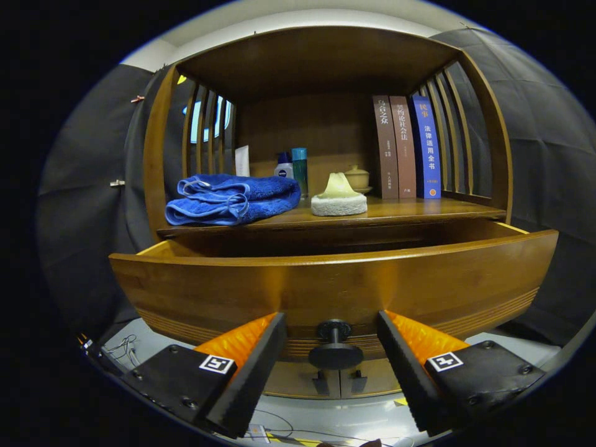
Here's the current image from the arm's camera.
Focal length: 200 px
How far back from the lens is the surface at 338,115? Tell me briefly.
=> Close to 49.6 cm.
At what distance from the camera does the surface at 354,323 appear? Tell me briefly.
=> Its depth is about 13.4 cm.
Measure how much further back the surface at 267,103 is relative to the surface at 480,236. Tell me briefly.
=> Depth difference is 30.2 cm.
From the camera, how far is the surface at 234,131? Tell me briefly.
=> 53.1 cm.
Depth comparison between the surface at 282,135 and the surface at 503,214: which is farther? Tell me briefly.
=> My answer is the surface at 282,135.
